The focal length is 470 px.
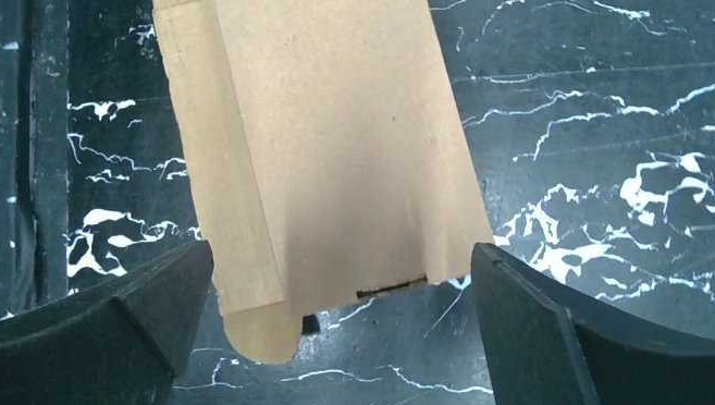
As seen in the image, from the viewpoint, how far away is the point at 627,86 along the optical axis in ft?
0.77

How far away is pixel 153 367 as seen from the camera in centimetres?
10.9

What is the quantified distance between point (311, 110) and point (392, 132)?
3.6cm

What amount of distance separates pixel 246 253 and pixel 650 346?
22.0 centimetres

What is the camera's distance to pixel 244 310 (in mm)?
257

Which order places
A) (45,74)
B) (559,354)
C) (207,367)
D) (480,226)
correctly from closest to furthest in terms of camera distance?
(559,354), (480,226), (207,367), (45,74)

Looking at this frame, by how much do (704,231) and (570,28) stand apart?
0.394 feet

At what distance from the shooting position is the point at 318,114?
0.662ft

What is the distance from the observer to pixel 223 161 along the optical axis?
0.26 m

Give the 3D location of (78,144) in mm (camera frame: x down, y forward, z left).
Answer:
(-35, 280, 166)

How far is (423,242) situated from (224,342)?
0.14 meters

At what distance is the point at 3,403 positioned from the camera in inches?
2.49

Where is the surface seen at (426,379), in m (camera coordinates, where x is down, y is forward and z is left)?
(0.091, 0.244, -0.035)

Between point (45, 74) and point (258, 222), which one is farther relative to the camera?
point (45, 74)

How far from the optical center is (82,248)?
10.91 inches

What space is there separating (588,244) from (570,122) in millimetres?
62

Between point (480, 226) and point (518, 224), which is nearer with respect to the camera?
point (480, 226)

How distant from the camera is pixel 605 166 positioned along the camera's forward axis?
0.23 m

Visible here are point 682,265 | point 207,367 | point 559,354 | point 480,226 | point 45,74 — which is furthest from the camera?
point 45,74

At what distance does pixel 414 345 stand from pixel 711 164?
17.2 cm

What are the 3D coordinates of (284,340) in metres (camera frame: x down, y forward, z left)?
(0.068, 0.235, 0.036)

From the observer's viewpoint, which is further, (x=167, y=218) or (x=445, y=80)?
(x=167, y=218)

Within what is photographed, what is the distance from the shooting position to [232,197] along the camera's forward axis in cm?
26.0
